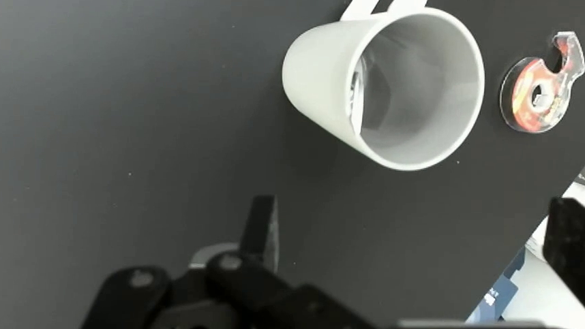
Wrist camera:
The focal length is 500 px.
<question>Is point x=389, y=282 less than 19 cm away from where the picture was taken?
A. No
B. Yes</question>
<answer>A</answer>
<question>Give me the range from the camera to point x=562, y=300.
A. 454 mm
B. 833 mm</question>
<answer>B</answer>
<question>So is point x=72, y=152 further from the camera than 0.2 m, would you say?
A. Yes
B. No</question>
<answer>A</answer>
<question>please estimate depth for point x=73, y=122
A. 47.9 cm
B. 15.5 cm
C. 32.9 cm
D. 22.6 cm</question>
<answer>C</answer>
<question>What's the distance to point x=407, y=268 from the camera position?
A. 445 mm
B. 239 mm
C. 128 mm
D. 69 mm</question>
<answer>A</answer>
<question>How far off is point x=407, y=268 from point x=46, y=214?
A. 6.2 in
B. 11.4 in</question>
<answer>B</answer>
